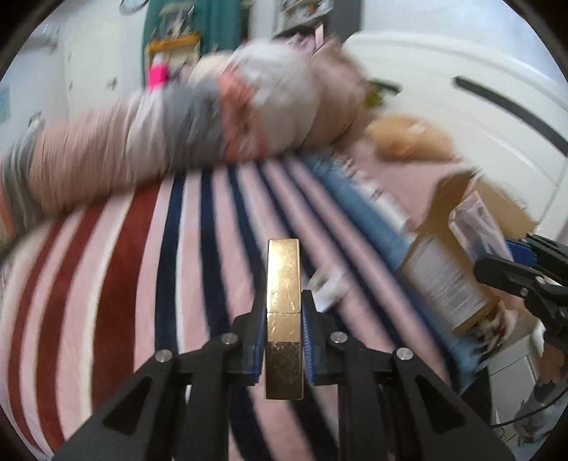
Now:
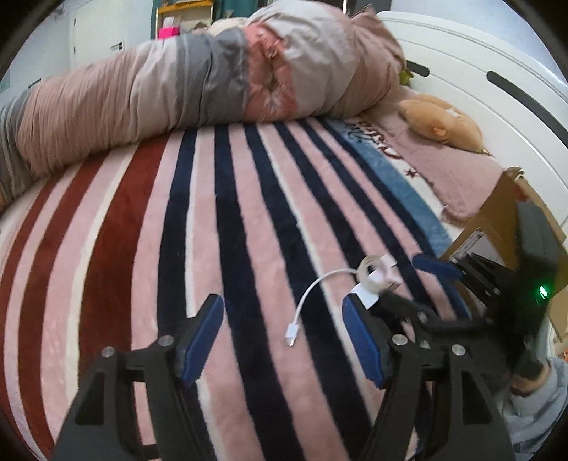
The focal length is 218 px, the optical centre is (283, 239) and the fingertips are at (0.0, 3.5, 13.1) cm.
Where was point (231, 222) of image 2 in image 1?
[211, 252]
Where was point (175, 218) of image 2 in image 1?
[168, 251]
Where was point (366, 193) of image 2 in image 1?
[330, 218]
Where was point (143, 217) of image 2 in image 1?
[143, 251]
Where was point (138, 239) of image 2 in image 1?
[140, 268]
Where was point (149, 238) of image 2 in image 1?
[148, 267]
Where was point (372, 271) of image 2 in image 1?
[324, 282]
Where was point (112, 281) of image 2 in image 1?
[119, 301]
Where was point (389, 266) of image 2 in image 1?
[340, 276]
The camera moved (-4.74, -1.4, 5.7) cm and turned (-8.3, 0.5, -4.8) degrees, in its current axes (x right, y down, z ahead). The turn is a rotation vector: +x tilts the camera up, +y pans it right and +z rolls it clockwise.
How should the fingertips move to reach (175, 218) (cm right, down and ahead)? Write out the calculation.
Same point in image 1: (168, 251)
Lens distortion: too large to triangulate
Depth by eye ≈ 25.2 cm
Right of the camera ≈ -13.6 cm
Down from the camera ≈ -2.7 cm
Offset = (right, down, depth) - fingertips = (-13.6, -2.7, 25.2) - (0.0, 3.5, 13.1) = (-13.6, -6.2, 12.1) cm
Would the fingertips close on that exact spot? no
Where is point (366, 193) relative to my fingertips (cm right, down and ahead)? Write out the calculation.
Same point in image 1: (330, 218)
Lens distortion: too large to triangulate
Depth by eye ≈ 33.3 cm
Right of the camera ≈ 13.6 cm
Down from the camera ≈ -7.7 cm
Offset = (right, down, depth) - fingertips = (13.6, -7.7, 33.3) - (0.0, 3.5, 13.1) = (13.6, -11.2, 20.2) cm
Would the fingertips close on that exact spot? no
